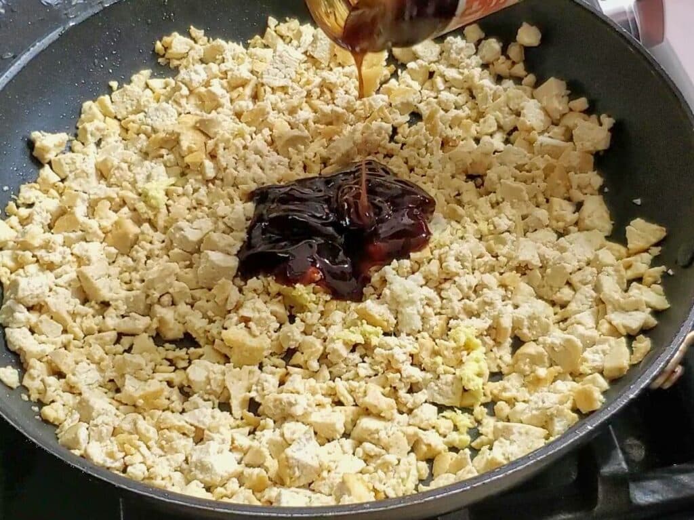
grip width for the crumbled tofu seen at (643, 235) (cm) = 1.6
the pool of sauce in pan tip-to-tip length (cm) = 8.1
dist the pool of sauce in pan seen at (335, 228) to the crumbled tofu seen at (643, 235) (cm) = 12.3
